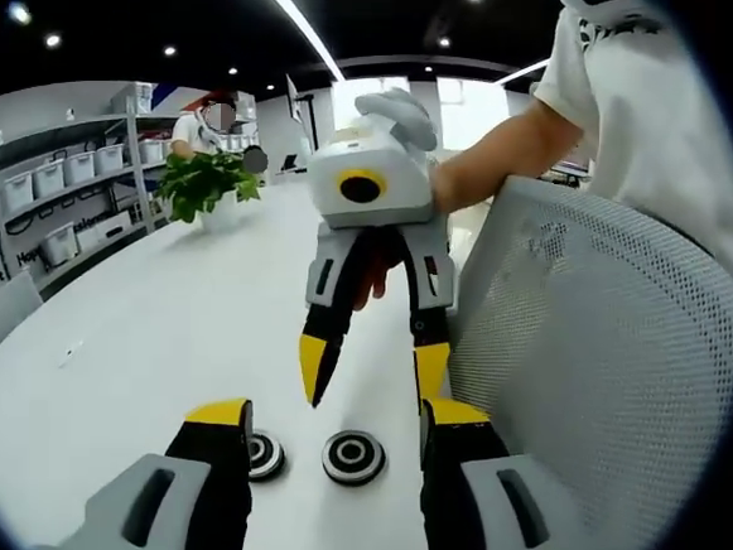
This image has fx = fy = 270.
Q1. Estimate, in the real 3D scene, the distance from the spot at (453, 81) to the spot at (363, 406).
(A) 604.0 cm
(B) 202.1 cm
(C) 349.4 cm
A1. A

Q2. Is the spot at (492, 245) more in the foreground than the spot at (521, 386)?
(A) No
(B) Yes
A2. A

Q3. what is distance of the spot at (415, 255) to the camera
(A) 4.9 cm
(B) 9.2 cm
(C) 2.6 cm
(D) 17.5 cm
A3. D

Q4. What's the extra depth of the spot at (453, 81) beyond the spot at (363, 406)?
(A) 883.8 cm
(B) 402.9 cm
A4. B

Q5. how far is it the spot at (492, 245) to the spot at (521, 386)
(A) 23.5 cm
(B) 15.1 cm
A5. B

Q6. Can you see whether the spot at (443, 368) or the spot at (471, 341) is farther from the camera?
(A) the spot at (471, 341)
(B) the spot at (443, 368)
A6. A

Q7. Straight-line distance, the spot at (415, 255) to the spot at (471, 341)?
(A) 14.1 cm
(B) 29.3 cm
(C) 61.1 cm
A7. A

